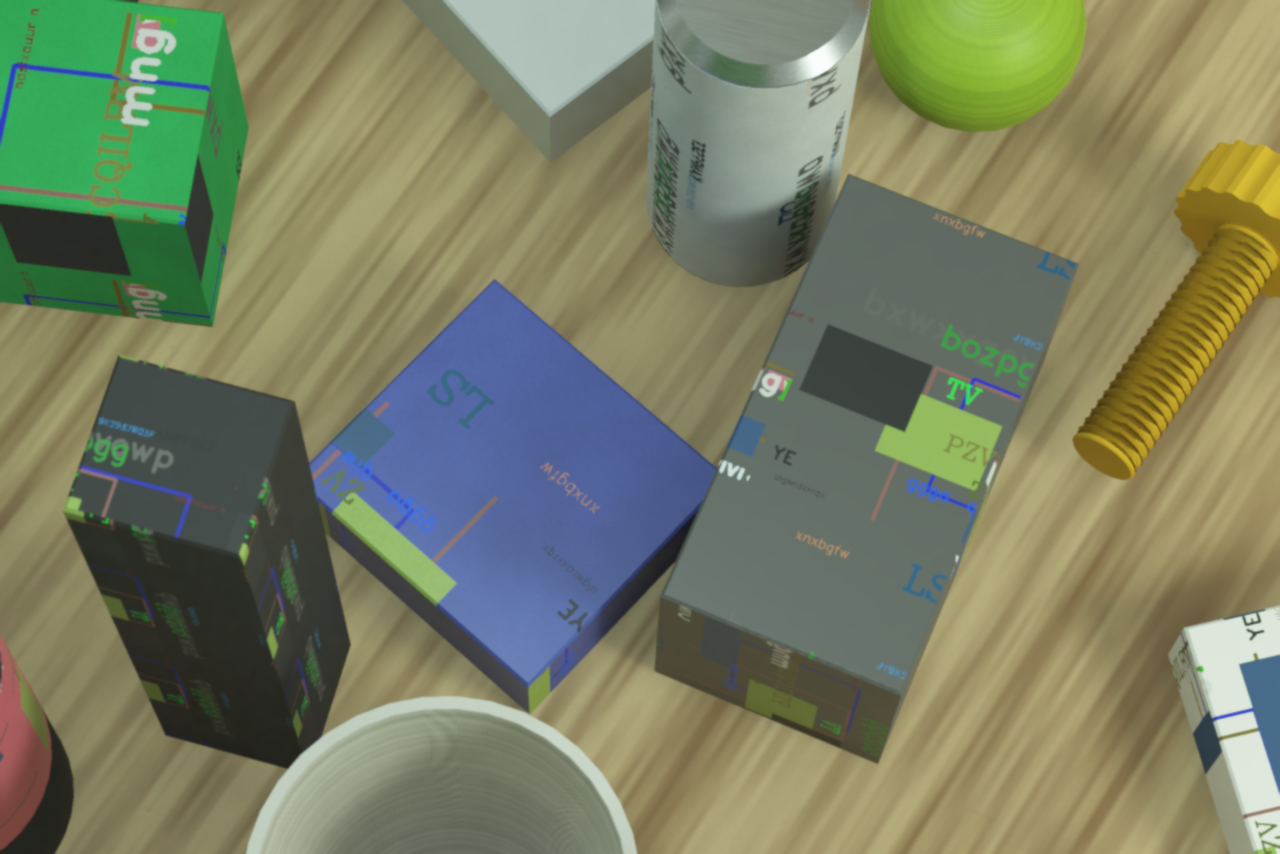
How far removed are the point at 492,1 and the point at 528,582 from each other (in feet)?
0.56

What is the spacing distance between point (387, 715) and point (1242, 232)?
11.26 inches

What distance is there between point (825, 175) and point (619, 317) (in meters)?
0.08

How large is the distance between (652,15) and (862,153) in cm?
7.4

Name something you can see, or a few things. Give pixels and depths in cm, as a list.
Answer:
- box (860, 467): 83.0 cm

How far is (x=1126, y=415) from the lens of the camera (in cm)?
87.5

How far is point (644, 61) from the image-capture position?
92.2 centimetres

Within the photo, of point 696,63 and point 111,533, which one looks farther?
point 696,63

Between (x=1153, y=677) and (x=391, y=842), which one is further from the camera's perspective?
(x=1153, y=677)

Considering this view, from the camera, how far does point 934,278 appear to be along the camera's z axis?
84.9 cm

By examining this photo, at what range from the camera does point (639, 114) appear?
94.0 cm

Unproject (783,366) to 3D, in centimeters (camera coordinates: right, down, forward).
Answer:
(3.7, -1.6, 83.9)

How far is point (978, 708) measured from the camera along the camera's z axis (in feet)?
2.89

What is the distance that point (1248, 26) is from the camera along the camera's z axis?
0.95 m

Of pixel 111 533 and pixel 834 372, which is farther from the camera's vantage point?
pixel 834 372

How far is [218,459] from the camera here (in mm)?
703

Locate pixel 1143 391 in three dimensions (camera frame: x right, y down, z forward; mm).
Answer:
(135, -10, 878)

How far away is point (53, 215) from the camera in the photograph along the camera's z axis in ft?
2.80
